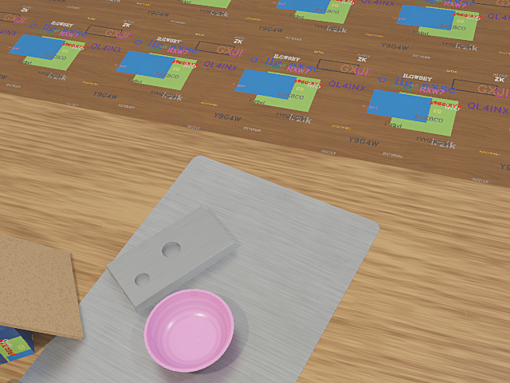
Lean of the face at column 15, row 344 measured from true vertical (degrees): 0
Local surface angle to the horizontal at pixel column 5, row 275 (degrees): 51
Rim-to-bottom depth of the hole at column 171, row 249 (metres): 0.007
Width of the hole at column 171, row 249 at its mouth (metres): 0.023
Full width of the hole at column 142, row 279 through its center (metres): 0.018
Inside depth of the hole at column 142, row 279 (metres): 0.005
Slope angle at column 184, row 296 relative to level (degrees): 63
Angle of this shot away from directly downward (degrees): 39
